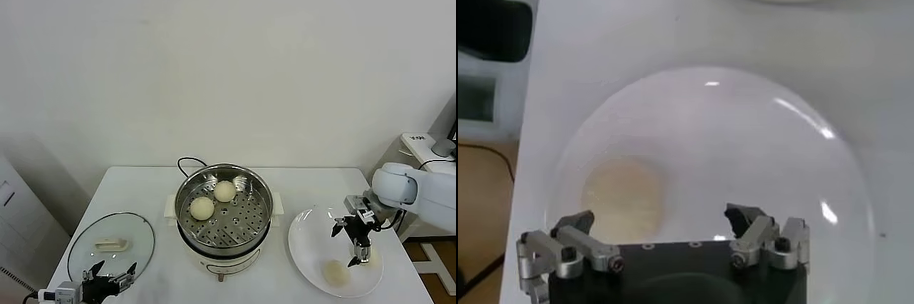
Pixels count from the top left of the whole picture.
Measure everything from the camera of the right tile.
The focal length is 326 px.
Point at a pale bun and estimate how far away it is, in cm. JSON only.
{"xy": [623, 194], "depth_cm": 33.0}
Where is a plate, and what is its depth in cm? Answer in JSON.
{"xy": [789, 149], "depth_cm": 33.1}
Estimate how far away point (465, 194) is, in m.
1.071
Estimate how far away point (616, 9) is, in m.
0.359
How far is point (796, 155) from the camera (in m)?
0.330
